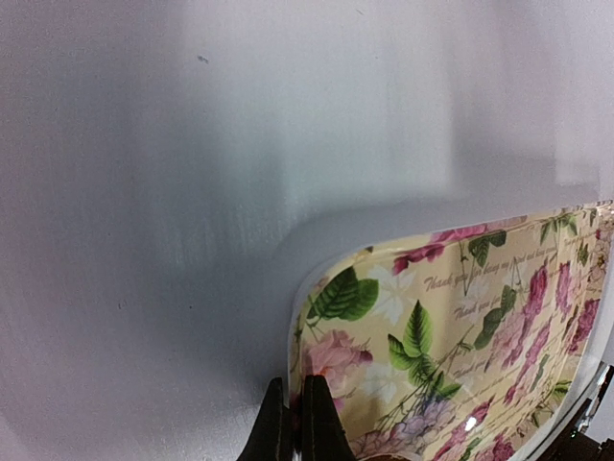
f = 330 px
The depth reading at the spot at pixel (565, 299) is 17.4 cm.
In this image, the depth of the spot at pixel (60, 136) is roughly 5.9 cm.
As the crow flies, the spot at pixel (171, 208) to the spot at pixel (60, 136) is 3.2 cm.
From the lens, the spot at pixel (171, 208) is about 7.3 cm away.
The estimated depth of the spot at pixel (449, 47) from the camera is 9.9 cm.
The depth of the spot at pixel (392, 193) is 9.8 cm.
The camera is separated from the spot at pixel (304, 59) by 7.9 cm.
